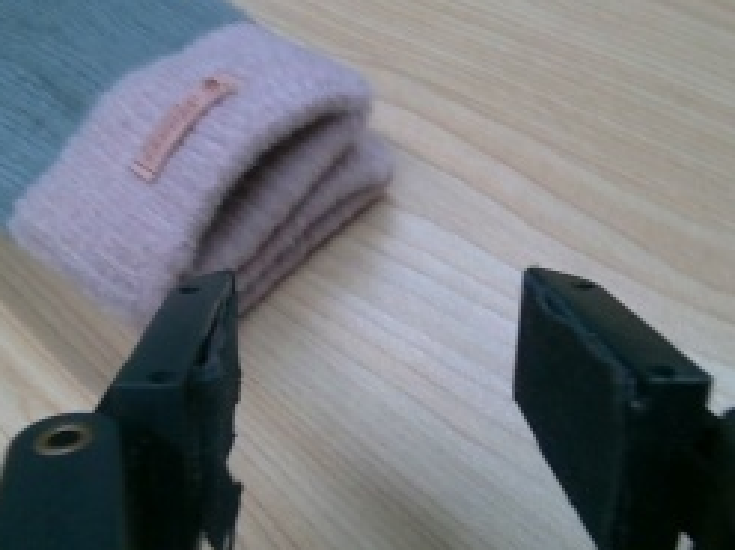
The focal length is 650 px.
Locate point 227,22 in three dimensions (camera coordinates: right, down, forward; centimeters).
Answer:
(-4.5, -8.2, 20.6)

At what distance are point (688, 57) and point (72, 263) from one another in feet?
0.617

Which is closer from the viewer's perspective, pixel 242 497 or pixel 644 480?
pixel 644 480

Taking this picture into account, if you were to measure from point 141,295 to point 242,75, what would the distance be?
5.6 cm

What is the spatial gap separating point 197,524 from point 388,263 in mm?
106

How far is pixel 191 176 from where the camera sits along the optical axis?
136mm

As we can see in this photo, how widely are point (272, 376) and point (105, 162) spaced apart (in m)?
0.063

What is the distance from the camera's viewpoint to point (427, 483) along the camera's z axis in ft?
0.464

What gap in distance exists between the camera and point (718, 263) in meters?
0.169

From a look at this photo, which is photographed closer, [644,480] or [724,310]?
[644,480]

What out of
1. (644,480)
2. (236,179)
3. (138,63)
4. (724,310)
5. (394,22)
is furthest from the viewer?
(394,22)

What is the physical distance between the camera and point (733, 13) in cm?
21.5

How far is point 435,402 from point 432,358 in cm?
1.1

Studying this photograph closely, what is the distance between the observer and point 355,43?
21.2 centimetres

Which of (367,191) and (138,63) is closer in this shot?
(367,191)

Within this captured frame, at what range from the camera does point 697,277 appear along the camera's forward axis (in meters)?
0.167

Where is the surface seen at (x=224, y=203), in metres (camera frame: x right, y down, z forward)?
(-0.033, -0.016, 0.146)

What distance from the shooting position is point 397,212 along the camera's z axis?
0.582 feet

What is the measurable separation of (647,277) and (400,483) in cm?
8.1

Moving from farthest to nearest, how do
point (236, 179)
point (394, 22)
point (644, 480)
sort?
point (394, 22) > point (236, 179) > point (644, 480)

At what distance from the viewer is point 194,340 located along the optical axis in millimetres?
78

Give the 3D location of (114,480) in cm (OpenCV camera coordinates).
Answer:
(-2.4, 1.9, 5.9)

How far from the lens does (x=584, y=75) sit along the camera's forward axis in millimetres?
202
